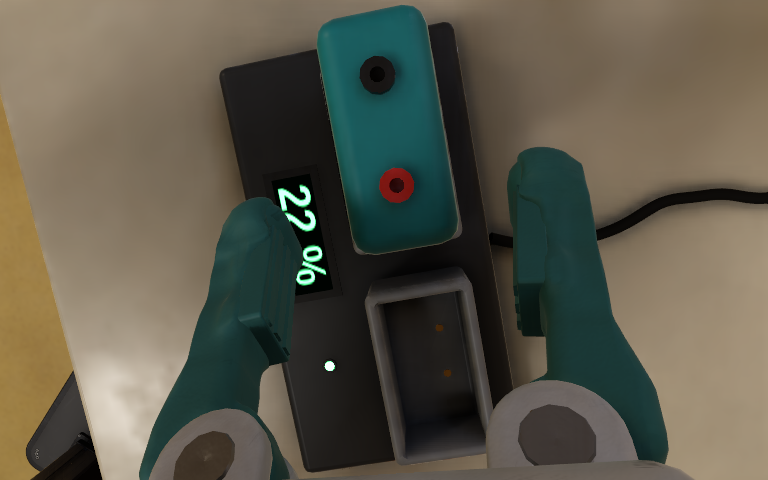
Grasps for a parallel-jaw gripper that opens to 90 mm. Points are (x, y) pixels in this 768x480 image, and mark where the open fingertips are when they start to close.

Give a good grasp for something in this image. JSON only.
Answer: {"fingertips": [[310, 156], [473, 126]]}

